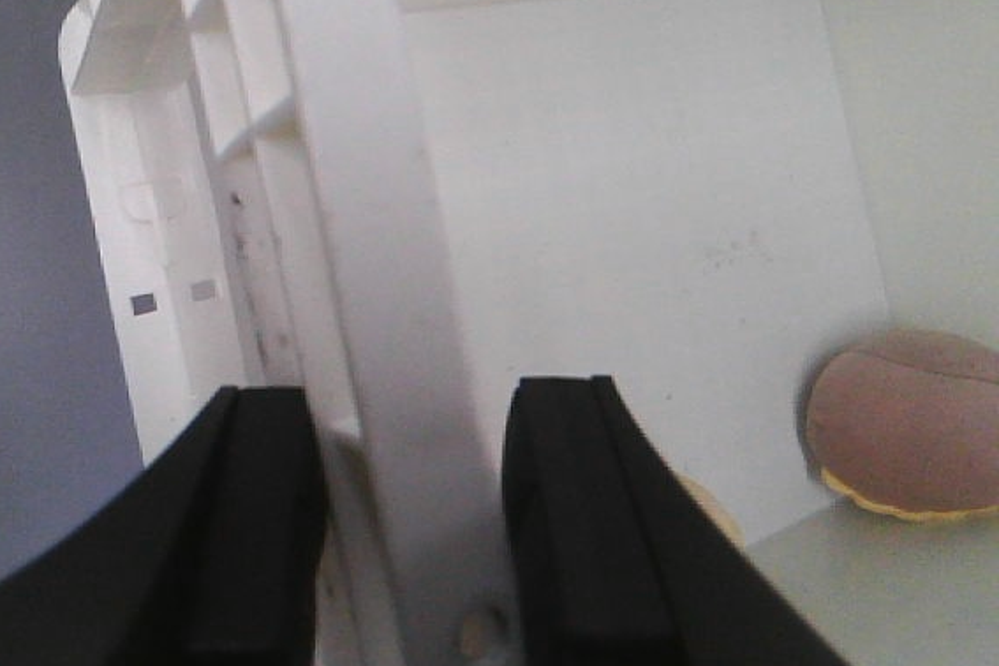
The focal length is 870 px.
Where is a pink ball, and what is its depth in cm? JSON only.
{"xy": [913, 413], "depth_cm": 37.8}
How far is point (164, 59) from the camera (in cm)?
32.6
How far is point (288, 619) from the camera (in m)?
0.075
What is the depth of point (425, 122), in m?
0.370
